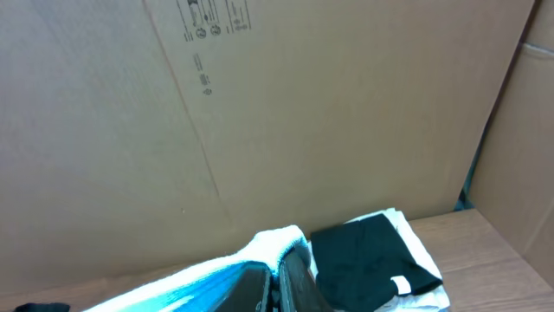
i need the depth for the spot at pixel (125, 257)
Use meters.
about 0.787 m
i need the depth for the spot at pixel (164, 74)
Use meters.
about 0.488 m
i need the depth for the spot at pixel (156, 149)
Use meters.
about 0.577 m
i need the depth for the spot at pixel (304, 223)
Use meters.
about 0.789 m
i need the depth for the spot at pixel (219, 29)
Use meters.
about 0.456 m
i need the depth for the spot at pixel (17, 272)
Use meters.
about 0.767 m
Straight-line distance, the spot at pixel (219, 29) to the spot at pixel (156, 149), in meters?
about 0.275 m
